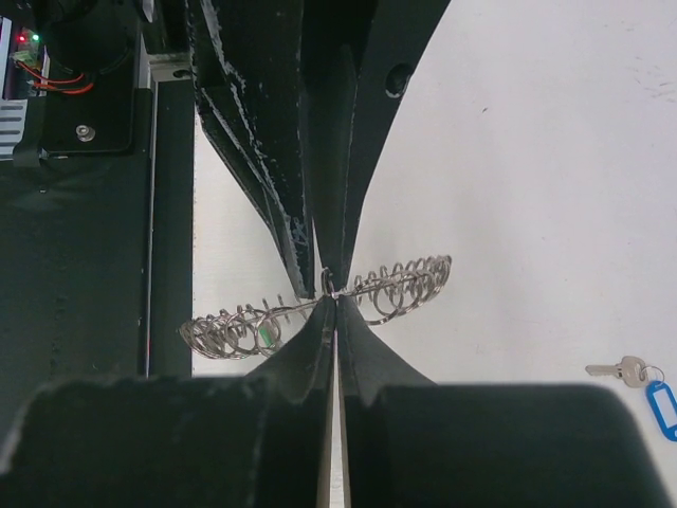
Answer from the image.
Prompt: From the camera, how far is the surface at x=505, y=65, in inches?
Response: 16.2

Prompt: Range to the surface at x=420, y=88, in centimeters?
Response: 39.4

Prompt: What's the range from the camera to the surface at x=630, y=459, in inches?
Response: 1.2

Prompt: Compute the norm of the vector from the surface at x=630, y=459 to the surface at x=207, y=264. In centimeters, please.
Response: 32.8

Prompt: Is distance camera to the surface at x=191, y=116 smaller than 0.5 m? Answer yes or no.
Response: yes

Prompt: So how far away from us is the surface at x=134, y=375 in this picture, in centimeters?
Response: 30.4

